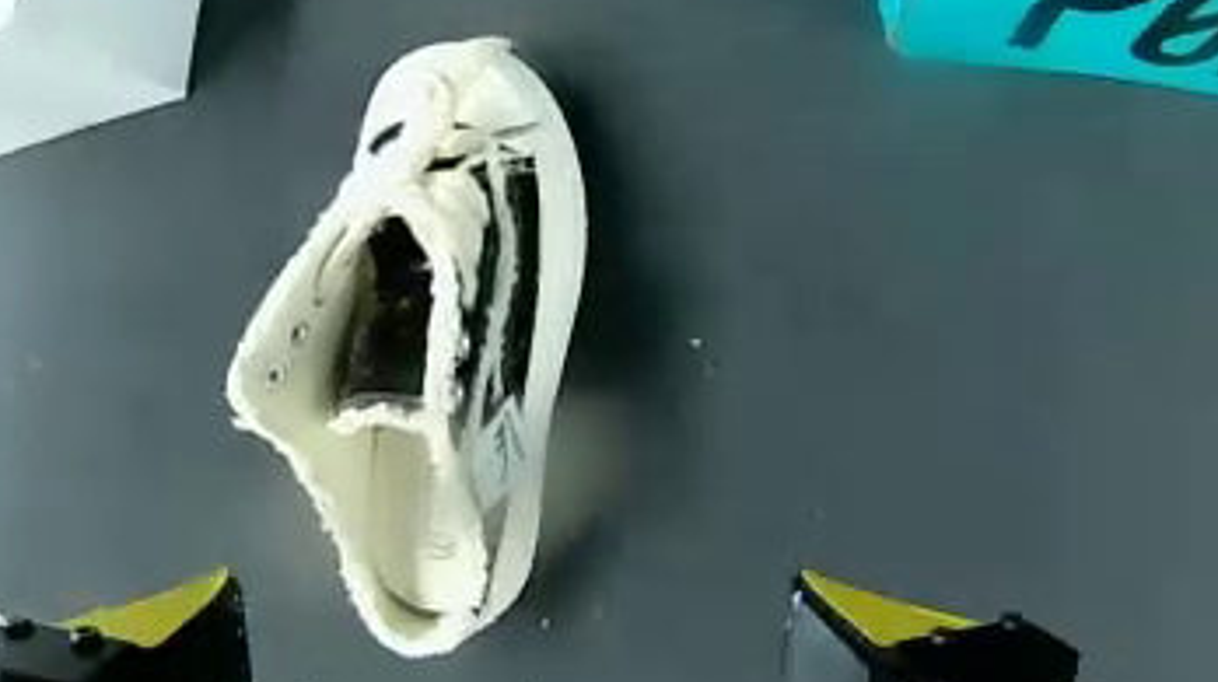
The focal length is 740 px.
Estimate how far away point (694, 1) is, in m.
0.312
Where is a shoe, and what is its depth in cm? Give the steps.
Position in the image: (397, 365)
Endpoints: (257, 312), (560, 365)
Span in pixels = √((560 − 257)² + (365 − 312)²) = 308 px
Physical span ≈ 12.5 cm
Depth = focal length × physical span / span in pixels = 740 × 12.5 / 308 = 30.0 cm
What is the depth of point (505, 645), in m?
0.327
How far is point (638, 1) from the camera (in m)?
0.320
